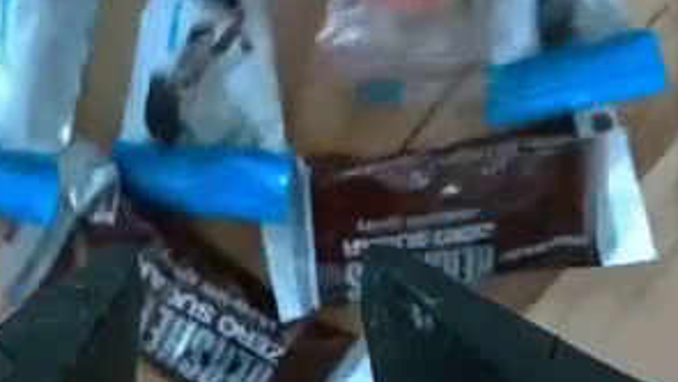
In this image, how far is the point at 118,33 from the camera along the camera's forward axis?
0.438ft

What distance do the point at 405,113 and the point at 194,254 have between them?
0.05 m

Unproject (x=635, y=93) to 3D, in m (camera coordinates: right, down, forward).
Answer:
(0.056, -0.019, 0.156)

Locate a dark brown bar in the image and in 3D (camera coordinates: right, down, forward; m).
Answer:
(221, 360), at (-0.022, 0.031, 0.137)

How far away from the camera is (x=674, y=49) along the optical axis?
16.7cm

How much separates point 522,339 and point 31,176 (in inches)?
3.18

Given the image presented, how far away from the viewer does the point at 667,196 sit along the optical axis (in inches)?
6.92

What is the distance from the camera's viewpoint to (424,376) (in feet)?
0.29

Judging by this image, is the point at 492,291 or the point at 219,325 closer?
the point at 219,325

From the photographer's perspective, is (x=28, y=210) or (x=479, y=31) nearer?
(x=28, y=210)

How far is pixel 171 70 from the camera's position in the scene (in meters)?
0.12

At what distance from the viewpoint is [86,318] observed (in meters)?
0.08

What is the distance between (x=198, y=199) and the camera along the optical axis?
131 millimetres

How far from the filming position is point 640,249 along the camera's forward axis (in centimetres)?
16.4

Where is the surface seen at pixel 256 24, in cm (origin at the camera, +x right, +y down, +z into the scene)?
(-1.5, -2.9, 13.0)

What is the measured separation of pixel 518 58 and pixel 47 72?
87 mm

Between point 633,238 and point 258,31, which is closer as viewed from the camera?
point 258,31

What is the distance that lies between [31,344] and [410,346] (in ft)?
0.14
